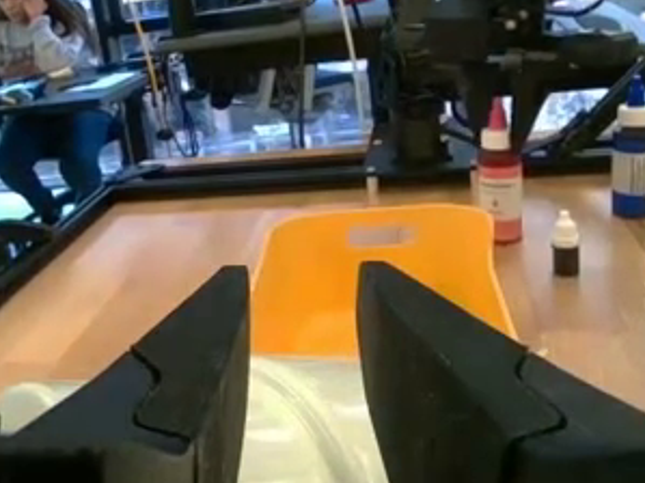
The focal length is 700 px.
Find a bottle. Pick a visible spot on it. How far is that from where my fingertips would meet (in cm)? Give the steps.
Where the fingertips would meet: at (299, 299), depth ~ 11.0 cm
Bottle: at (639, 136), depth ~ 64.6 cm
Forward = object depth - fingertip depth = 64.6 - 11.0 = 53.6 cm
Right of the fingertips ~ 36.8 cm
Down from the fingertips ~ -5.7 cm
Distance = sqrt(forward**2 + right**2 + down**2) = sqrt(53.6**2 + 36.8**2 + (-5.7)**2) = 65.3 cm
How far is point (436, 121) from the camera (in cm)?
78.0
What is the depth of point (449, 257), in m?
0.50
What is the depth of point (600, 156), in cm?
77.6
